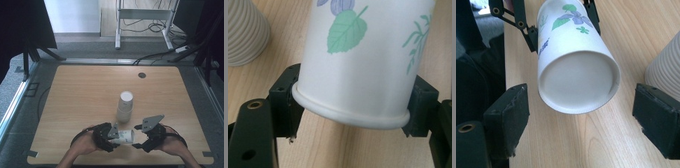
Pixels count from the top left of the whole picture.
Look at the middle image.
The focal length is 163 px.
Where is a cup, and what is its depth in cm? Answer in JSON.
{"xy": [365, 56], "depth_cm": 6.3}
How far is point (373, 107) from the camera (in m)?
0.067
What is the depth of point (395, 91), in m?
0.069
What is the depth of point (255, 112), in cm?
6.9
